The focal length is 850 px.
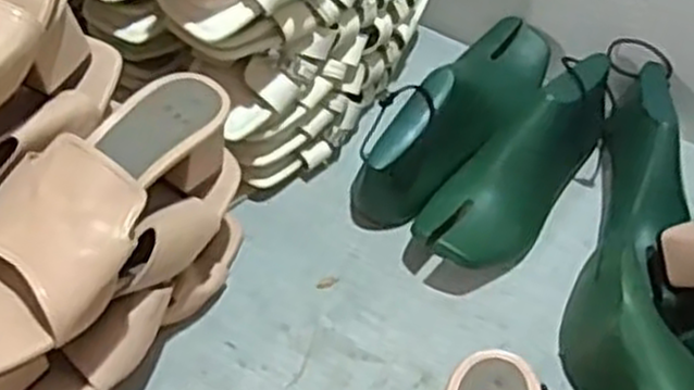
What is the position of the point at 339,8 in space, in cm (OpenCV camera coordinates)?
(-0.5, -14.1, 64.0)

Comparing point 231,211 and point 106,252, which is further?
point 231,211

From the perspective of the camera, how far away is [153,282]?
54.1 cm

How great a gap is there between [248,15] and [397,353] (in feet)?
0.888

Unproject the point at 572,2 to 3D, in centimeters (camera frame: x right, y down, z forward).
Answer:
(19.5, -16.6, 72.9)

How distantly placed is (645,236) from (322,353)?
27.0 cm

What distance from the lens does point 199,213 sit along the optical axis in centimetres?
57.3

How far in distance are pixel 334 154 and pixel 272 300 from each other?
144 mm

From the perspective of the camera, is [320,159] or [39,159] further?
[320,159]

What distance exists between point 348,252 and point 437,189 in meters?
0.088

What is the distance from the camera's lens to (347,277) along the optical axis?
67.2 centimetres

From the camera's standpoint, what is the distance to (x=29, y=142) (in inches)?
19.80

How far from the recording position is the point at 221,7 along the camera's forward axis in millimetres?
564

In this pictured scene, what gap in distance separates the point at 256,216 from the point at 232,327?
0.099 meters

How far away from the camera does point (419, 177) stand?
0.670m

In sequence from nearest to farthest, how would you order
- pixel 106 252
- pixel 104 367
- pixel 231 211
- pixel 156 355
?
pixel 106 252 < pixel 104 367 < pixel 156 355 < pixel 231 211

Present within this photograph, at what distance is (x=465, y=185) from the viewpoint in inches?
26.72

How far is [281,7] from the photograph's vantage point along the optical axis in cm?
60.4

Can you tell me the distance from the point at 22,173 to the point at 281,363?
9.32 inches

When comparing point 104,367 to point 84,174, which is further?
point 104,367

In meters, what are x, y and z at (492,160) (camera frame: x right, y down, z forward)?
(0.117, -0.028, 0.679)

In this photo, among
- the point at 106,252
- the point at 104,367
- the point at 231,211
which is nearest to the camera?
the point at 106,252

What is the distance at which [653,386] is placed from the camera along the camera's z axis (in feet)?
1.843
